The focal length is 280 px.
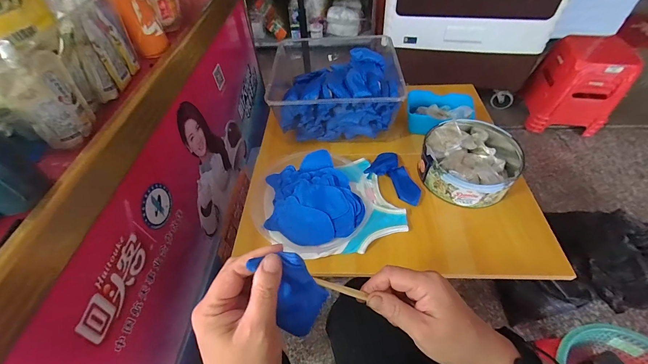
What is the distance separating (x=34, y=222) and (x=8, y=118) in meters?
0.170

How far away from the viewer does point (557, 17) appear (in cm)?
105.0

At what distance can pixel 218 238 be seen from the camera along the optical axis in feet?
2.688

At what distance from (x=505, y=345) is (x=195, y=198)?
661 mm

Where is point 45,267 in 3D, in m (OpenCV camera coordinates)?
(-0.346, 0.106, 0.350)

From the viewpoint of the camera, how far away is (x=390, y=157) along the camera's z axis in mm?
639

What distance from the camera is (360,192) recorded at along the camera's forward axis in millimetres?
590

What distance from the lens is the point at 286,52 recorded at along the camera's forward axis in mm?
1698

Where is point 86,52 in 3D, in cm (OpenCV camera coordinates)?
(-37.7, -20.5, 44.9)

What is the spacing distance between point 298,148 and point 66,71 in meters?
0.431

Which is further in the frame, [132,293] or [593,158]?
[593,158]

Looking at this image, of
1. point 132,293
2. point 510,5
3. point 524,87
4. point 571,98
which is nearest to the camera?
point 132,293

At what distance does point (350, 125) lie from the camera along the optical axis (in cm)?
65.9

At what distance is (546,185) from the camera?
3.751ft

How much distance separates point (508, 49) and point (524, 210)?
0.960m

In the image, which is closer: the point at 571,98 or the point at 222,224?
the point at 222,224

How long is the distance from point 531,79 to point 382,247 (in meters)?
1.266

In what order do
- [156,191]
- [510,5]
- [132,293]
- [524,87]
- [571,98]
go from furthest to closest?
[524,87] → [571,98] → [510,5] → [156,191] → [132,293]

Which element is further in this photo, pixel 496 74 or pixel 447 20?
pixel 496 74

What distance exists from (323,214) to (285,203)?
8.0 cm

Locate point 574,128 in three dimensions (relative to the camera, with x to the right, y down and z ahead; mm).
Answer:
(1110, -239, 1253)

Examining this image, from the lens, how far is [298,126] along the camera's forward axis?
0.650 metres

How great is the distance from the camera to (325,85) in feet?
2.088
